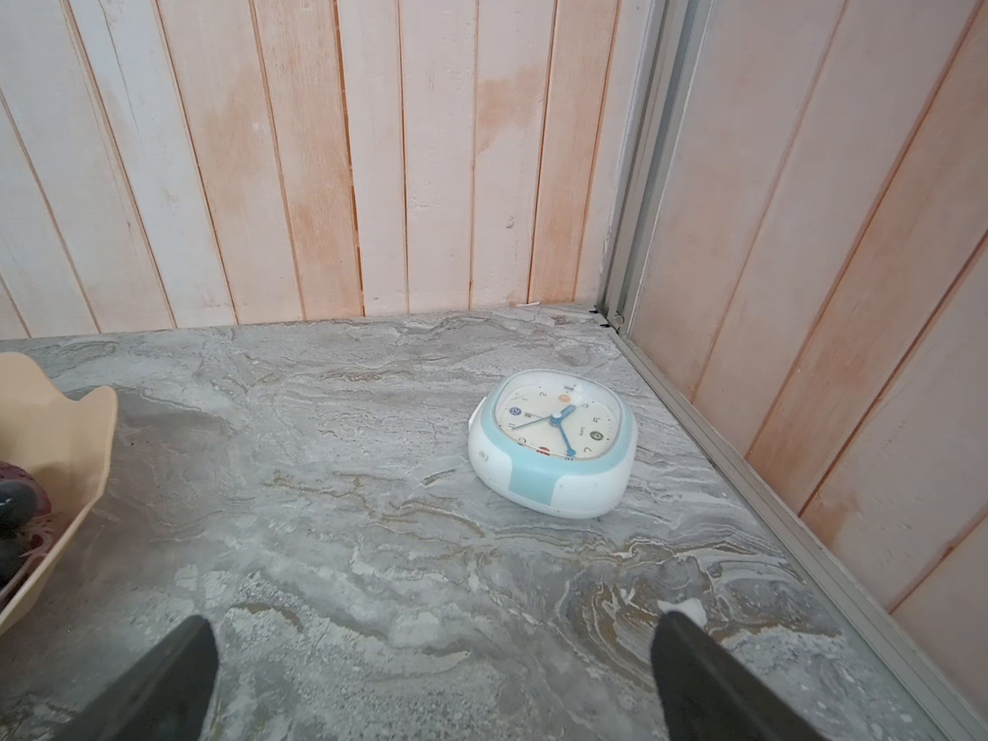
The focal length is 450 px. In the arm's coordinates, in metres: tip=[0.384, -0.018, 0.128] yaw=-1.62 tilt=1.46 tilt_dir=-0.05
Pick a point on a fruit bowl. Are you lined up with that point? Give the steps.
Fruit bowl: at (7, 418)
Going straight down, the gripper lands: below the image
Gap right in the image ~ -0.256 m
Gap up in the image ~ 0.168 m
Image right, in the arm's axes = (cos(yaw), sin(yaw)) = (cos(-1.62), sin(-1.62)) = (-0.049, -0.999)
Image up, in the arm's axes = (-sin(yaw), cos(yaw)) = (0.999, -0.049)
Move = gap right * image right + gap up * image up = -0.256 * (-0.049, -0.999) + 0.168 * (0.999, -0.049) = (0.180, 0.248) m
Target = tip + move = (0.384, -0.018) + (0.180, 0.248) = (0.564, 0.230) m
Distance to move = sqrt(0.180**2 + 0.248**2) = 0.306 m
Lined up (within 0.02 m)? 0.306 >= 0.02, so no
